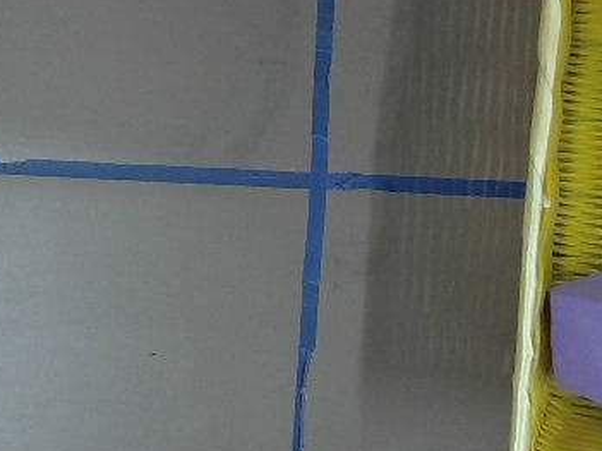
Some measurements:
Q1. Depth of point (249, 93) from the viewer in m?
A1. 0.464

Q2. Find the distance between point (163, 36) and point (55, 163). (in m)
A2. 0.098

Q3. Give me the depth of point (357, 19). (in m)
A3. 0.466

